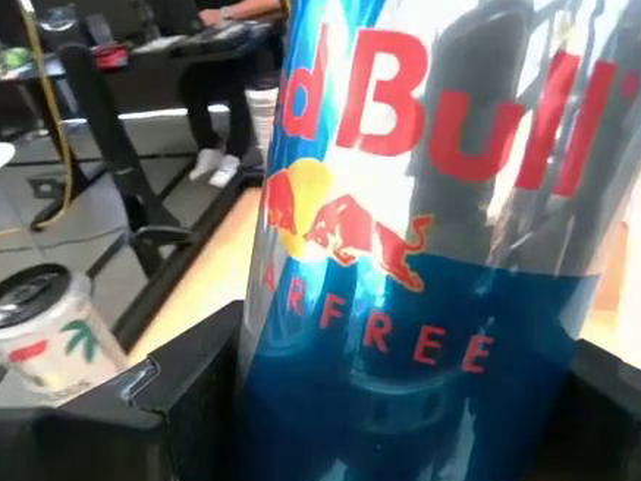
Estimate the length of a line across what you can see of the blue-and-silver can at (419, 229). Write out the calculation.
Real size ≈ 5.0 cm
Edges: (262, 205), (604, 259)
Size in pixels = √((604 − 262)² + (259 − 205)²) = 346 px
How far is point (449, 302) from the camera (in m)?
0.061
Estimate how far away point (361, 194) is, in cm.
6.2
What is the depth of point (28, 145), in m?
3.718
